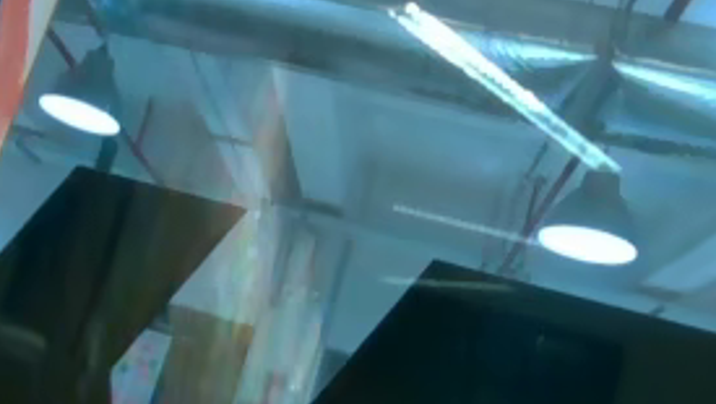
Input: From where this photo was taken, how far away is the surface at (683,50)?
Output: 39.8 inches
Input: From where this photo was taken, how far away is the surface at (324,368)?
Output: 35.2 inches
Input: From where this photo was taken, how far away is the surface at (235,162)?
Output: 38.1 inches
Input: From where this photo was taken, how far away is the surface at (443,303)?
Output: 36.1 inches
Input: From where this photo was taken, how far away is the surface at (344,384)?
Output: 35.0 inches
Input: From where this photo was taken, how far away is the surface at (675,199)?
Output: 37.7 inches
